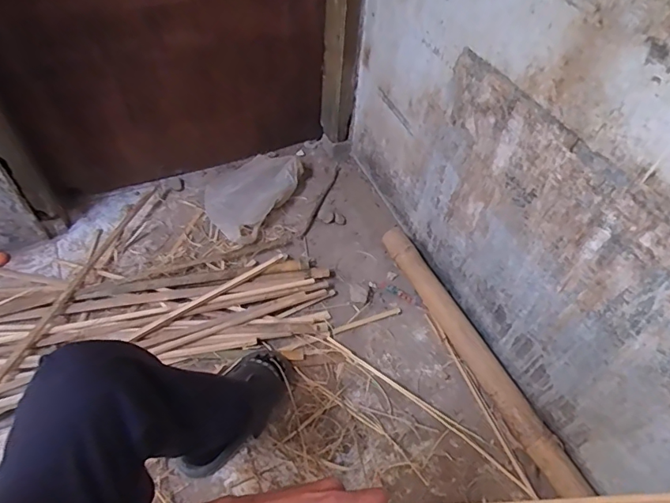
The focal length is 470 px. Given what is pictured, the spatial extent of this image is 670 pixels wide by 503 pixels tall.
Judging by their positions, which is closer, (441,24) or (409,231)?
(441,24)

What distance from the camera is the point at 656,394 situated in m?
0.748

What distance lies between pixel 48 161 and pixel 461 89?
1.143m

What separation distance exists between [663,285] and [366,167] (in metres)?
1.004

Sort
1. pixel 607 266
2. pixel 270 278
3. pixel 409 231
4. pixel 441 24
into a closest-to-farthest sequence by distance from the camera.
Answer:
pixel 607 266 → pixel 441 24 → pixel 270 278 → pixel 409 231

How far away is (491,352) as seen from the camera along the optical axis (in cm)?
115.0

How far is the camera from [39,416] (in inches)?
19.94

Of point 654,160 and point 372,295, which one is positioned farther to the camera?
point 372,295

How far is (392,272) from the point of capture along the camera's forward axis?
1.317 meters

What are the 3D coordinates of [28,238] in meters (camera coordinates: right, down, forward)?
(-0.854, -0.036, 1.330)

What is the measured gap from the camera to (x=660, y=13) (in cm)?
57.1

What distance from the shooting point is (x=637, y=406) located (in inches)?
31.31

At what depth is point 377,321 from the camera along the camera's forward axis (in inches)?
47.49

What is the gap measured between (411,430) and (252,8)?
1117 millimetres

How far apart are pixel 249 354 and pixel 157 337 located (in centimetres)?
22.8

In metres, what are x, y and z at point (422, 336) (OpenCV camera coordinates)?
(0.222, 0.215, 1.191)

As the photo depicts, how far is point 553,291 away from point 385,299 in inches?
18.18

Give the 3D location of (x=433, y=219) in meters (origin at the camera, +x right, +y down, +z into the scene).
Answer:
(0.258, -0.084, 1.232)

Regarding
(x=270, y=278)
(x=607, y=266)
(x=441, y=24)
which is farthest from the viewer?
(x=270, y=278)

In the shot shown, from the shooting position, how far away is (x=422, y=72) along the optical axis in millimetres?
1077

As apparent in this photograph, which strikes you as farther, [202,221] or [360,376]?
[202,221]

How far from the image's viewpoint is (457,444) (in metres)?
1.019

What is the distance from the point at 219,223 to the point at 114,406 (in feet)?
2.842
